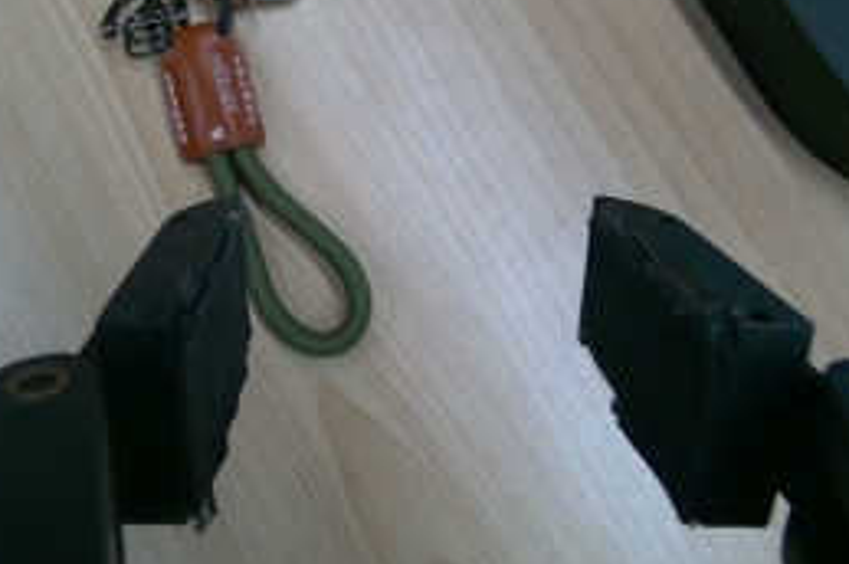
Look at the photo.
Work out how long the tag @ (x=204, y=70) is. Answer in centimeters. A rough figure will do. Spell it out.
Four centimetres

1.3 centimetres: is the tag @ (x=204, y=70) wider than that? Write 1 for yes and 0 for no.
1

